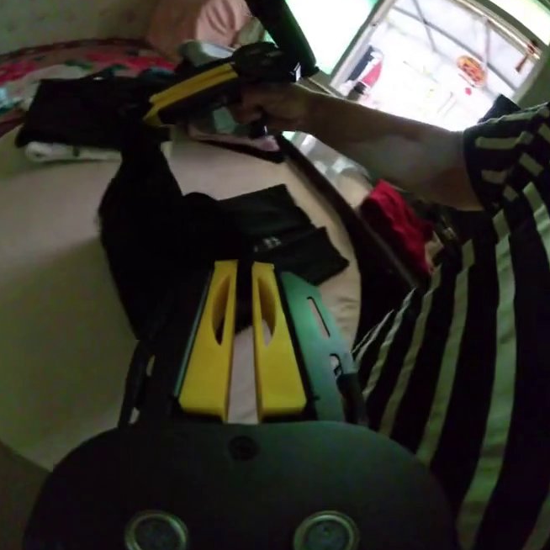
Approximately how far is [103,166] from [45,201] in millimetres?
181

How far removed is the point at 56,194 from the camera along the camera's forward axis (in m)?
0.36

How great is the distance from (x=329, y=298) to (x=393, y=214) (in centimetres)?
42.4

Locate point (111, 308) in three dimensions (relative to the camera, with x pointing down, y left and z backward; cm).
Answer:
(6.0, 27.8, -34.1)

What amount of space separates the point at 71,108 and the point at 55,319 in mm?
532

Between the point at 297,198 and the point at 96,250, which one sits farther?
the point at 297,198

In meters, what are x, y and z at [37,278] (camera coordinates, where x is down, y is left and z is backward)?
(0.012, 0.418, -0.282)

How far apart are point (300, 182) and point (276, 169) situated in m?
0.10

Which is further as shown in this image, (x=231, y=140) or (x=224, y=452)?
(x=231, y=140)

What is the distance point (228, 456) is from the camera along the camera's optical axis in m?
0.04

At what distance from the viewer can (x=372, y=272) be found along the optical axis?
806 mm

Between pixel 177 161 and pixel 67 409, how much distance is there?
646 millimetres

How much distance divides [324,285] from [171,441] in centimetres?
58.8

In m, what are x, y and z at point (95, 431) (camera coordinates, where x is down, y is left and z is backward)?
(0.238, 0.256, -0.239)

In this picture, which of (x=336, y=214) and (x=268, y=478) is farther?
(x=336, y=214)

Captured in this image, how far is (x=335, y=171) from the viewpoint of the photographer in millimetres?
911

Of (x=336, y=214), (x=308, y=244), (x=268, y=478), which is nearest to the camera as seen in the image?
(x=268, y=478)

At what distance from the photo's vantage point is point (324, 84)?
137.5 cm

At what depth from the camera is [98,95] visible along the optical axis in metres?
0.41

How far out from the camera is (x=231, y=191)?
0.64m

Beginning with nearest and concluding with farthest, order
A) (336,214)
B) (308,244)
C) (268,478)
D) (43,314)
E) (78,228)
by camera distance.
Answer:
(268,478) < (43,314) < (78,228) < (308,244) < (336,214)

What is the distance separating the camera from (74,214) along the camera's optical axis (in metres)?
0.37

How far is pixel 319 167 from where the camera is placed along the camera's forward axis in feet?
2.81
